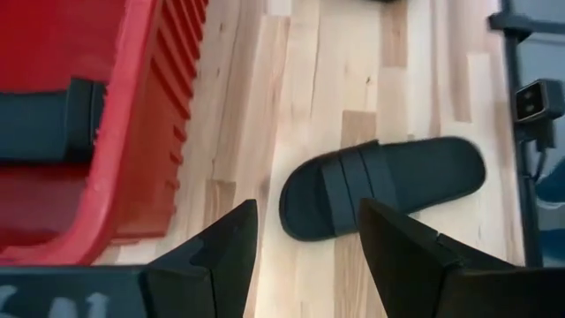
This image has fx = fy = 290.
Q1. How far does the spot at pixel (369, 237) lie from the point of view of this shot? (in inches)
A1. 3.7 inches.

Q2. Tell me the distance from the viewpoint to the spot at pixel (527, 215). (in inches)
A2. 14.5 inches.

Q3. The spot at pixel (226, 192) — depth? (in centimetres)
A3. 37.0 centimetres.

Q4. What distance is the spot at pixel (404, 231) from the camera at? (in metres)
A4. 0.074 metres.

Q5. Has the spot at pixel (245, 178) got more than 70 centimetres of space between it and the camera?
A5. No.

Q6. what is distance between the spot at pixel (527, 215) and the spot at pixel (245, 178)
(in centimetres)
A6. 37.0 centimetres.

